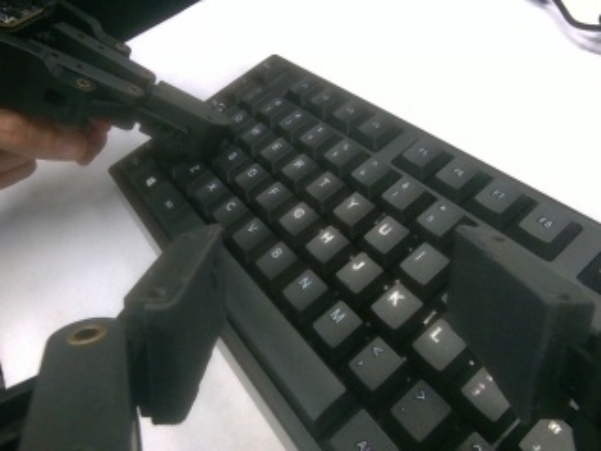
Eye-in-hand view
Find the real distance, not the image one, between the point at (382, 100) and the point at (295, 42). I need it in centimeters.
about 10.2 cm
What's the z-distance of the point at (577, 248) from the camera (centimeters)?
about 13.9 cm
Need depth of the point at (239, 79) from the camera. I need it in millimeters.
about 250 mm
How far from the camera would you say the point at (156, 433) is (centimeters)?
about 15.5 cm
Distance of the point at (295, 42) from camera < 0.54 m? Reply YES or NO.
YES
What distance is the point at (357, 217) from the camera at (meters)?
about 0.167 m
